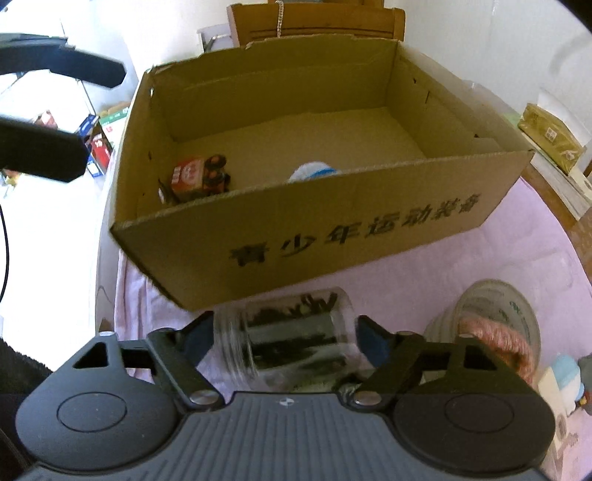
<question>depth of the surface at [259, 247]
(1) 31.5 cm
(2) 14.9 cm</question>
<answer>2</answer>
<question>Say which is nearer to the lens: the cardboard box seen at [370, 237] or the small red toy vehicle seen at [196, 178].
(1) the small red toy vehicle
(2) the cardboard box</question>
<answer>2</answer>
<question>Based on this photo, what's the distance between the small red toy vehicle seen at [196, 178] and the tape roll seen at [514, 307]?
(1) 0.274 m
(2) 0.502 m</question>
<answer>1</answer>
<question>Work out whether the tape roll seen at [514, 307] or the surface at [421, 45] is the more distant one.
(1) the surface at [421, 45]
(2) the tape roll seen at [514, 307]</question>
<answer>1</answer>
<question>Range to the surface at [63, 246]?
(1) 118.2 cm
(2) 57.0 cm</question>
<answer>1</answer>
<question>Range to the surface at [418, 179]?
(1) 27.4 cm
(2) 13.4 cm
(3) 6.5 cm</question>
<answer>2</answer>
